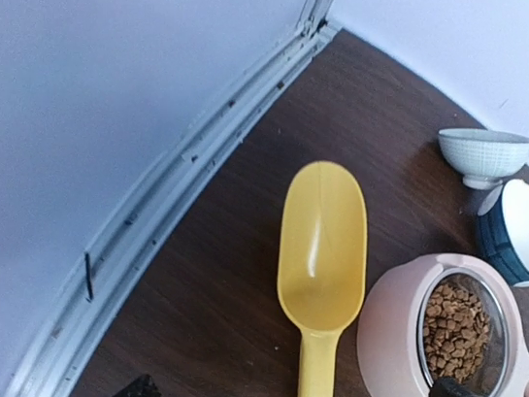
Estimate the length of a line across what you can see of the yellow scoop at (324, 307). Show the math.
True size ~ 5.1 cm
Opposite edges: (280, 305), (360, 309)
Apparent size = sqrt((360 - 280)**2 + (309 - 305)**2) = 80 px
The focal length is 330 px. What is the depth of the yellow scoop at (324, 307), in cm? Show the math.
Depth = focal length * true size / apparent size = 330 * 5.1 / 80 = 21.0 cm
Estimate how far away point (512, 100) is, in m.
0.388
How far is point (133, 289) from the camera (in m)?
0.216
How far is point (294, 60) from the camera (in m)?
0.351
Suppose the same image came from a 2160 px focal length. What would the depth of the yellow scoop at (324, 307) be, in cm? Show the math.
Depth = focal length * true size / apparent size = 2160 * 5.1 / 80 = 137.7 cm
